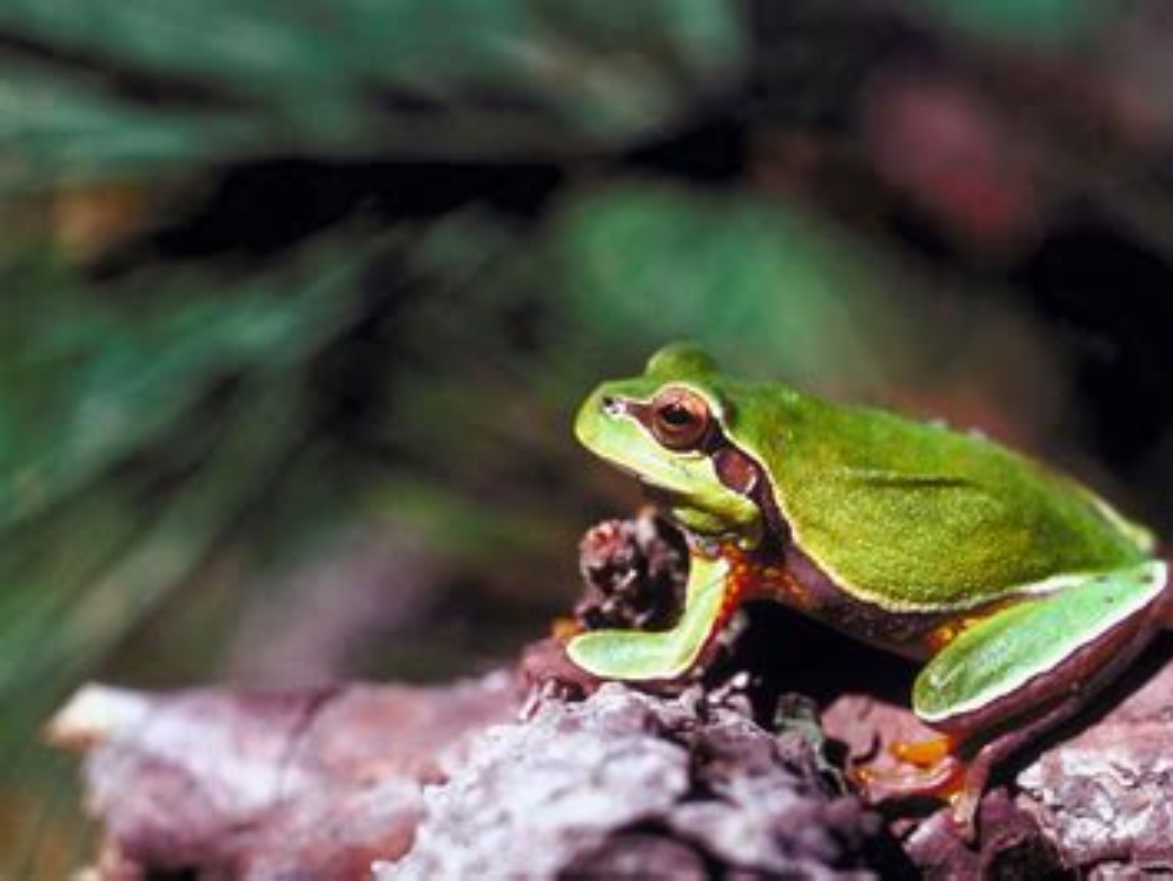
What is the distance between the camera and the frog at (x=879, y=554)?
~0.158 metres
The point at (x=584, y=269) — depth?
~0.179 metres
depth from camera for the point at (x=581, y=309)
~0.180 metres
